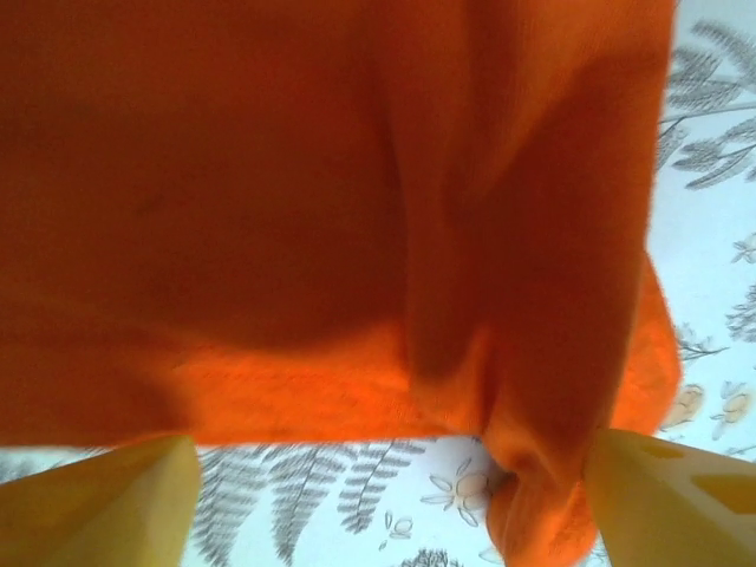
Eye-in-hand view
Which direction, up or down in its own view, must the hand go to point right at the orange cloth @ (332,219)?
Options: down | up

up

Which way is the orange cloth from the gripper, left or right?
Options: right | left

left

